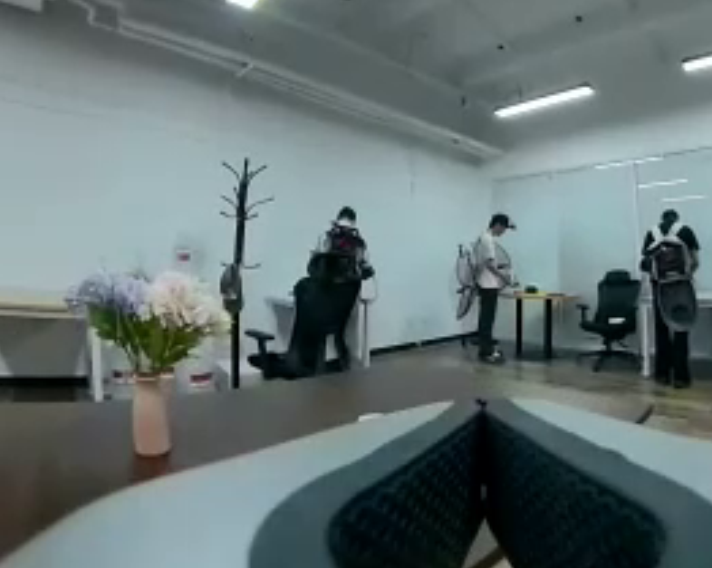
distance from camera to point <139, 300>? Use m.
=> 0.604
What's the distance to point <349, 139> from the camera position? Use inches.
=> 164.9
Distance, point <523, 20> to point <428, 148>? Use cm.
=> 194.2
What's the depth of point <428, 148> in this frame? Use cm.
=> 483.3
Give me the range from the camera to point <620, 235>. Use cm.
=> 386.1
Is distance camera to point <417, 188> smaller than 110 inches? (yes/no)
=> no
